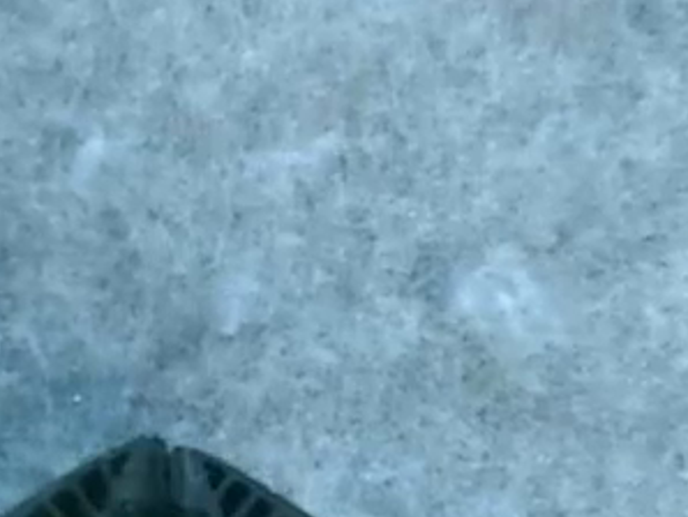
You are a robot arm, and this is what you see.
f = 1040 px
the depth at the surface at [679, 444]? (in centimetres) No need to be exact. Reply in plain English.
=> The depth is 14 centimetres.
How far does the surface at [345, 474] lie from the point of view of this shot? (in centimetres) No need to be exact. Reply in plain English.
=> The depth is 14 centimetres.
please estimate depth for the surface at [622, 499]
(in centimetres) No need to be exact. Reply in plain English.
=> Approximately 14 centimetres.
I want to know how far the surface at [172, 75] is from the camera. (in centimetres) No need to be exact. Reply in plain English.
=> 14 centimetres from the camera.
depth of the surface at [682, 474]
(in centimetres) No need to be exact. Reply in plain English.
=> It's roughly 14 centimetres from the lens.
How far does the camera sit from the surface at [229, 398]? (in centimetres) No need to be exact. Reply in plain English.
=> Somewhere near 14 centimetres.
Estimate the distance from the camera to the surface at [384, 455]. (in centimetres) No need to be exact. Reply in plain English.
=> Around 14 centimetres.
